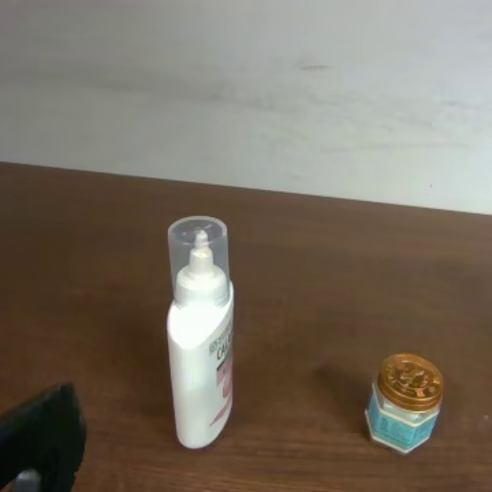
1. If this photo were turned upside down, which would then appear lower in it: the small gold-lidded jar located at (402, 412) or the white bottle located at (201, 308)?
the white bottle
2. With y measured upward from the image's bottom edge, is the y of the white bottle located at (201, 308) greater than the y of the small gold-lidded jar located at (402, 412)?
yes
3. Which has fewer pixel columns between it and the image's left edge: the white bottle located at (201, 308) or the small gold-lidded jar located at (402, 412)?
the white bottle
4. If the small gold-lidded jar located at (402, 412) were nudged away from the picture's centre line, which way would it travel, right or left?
right
